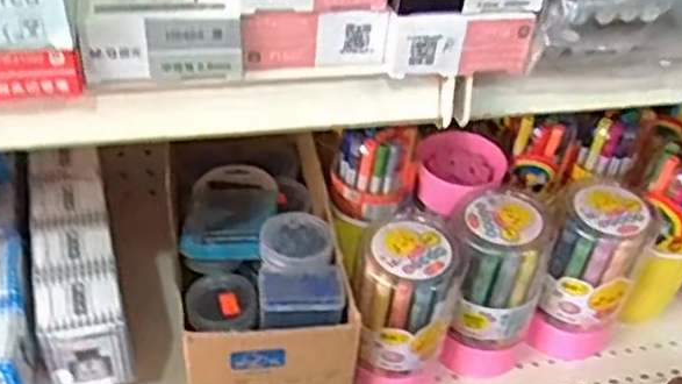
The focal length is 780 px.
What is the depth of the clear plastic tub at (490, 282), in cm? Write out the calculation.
Edges: (505, 188), (492, 377)
True span ≈ 15.2 cm
Span in the image = √((505 − 492)² + (377 − 188)²) = 189 px
Depth = focal length × true span / span in the image = 780 × 15.2 / 189 = 62.7 cm
